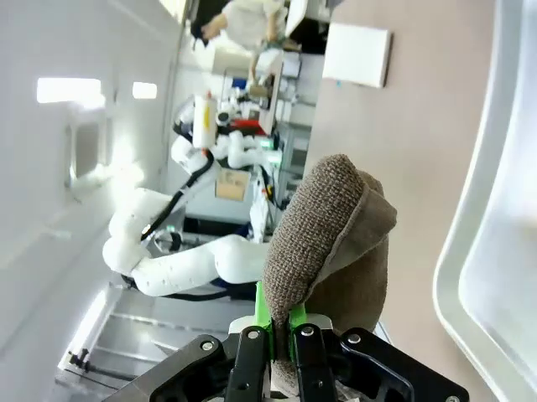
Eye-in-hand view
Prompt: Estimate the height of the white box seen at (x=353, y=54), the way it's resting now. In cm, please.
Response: 9.0 cm

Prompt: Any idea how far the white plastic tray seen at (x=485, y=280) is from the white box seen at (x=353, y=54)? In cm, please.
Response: 43.0 cm

